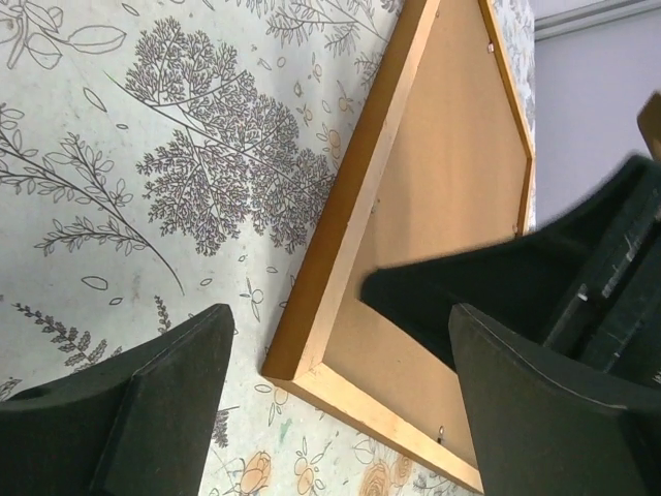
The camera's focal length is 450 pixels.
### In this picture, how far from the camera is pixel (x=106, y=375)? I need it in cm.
8.6

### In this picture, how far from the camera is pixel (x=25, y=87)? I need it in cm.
13.2

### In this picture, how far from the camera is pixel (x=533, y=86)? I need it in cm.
70.4

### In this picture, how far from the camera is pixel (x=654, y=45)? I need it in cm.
67.0

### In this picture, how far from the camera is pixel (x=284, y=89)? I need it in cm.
22.2

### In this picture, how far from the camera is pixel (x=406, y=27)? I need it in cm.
31.1

